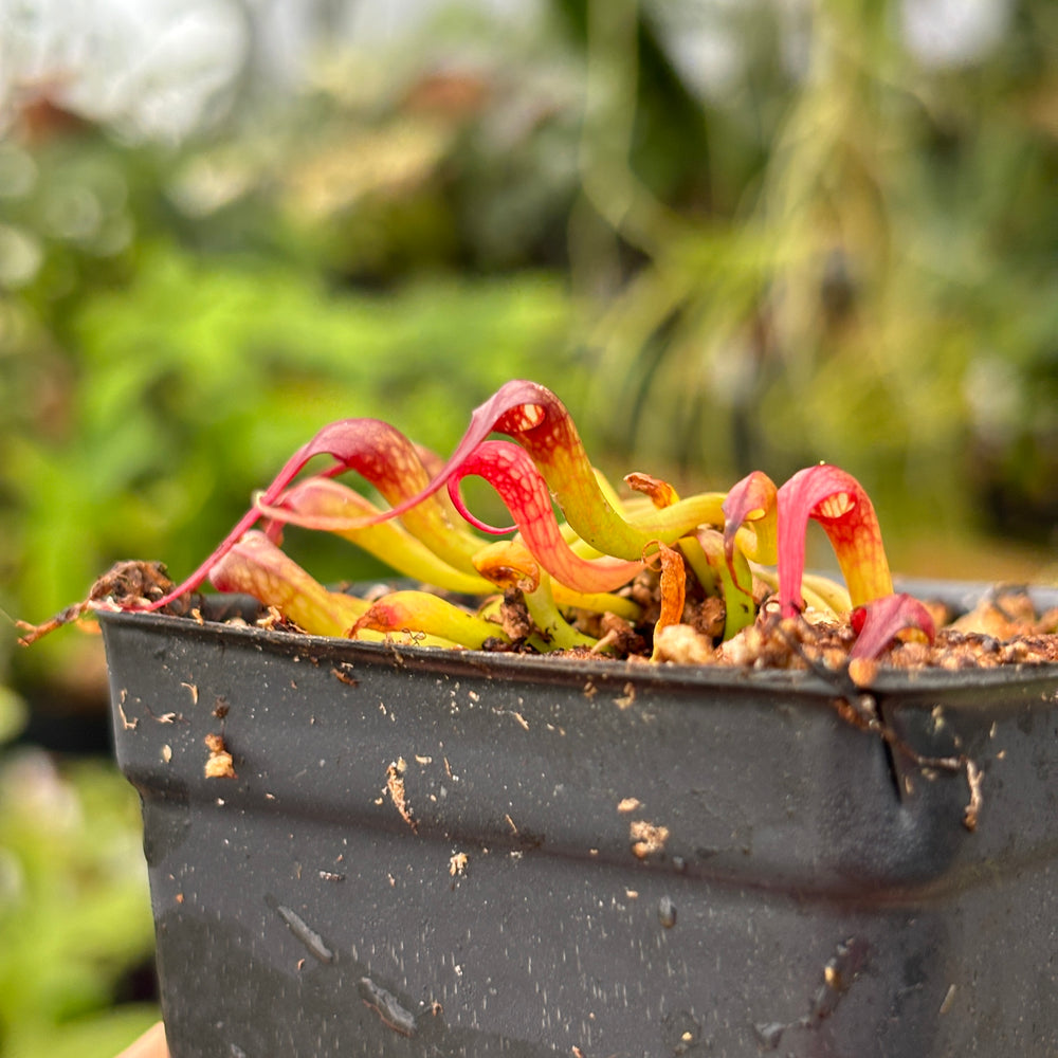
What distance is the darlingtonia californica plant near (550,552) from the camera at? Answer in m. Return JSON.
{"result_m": 0.173}
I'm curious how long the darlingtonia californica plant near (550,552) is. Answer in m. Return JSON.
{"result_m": 0.095}
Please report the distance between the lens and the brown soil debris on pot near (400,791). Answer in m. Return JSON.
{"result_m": 0.168}
